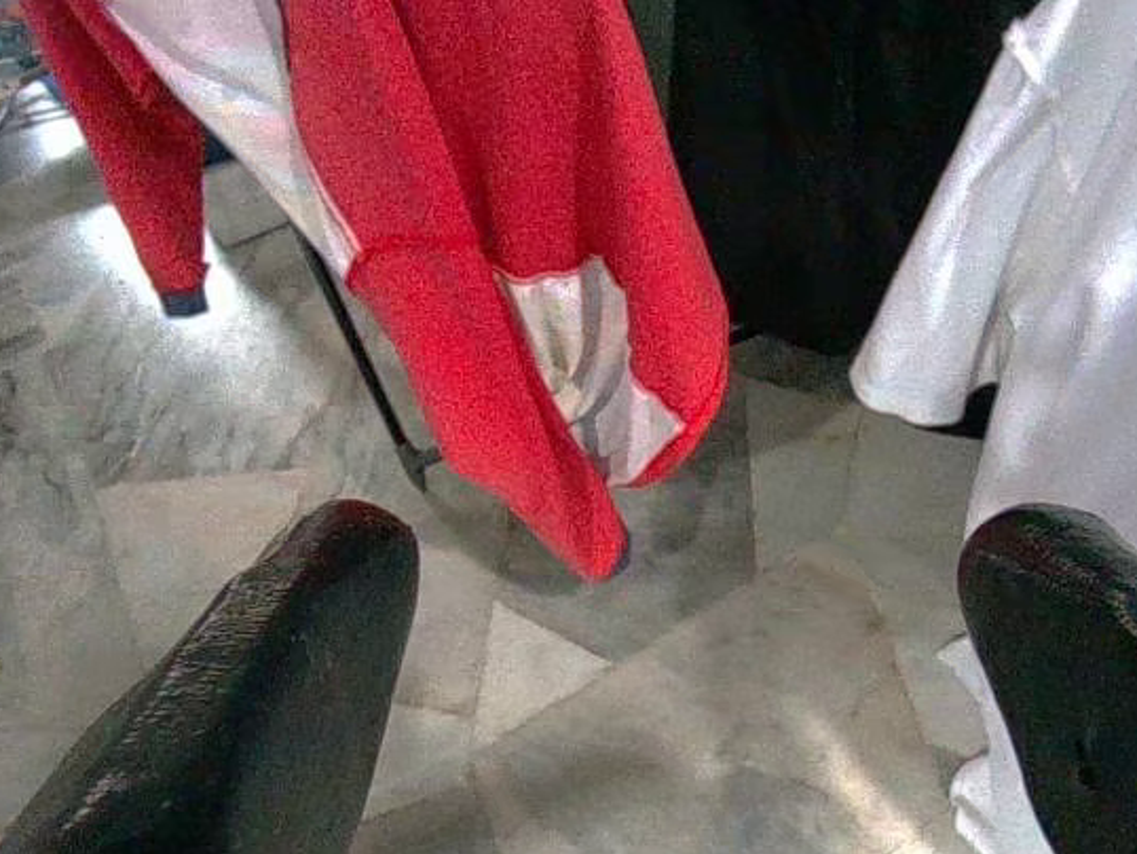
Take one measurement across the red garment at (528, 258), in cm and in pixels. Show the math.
Physical size ~ 19.1 cm
Opposite edges: (373, 312), (687, 205)
Apparent size = sqrt((687 - 373)**2 + (312 - 205)**2) = 332 px
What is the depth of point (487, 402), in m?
0.527
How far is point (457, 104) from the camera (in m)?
0.427
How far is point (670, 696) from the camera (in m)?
0.849
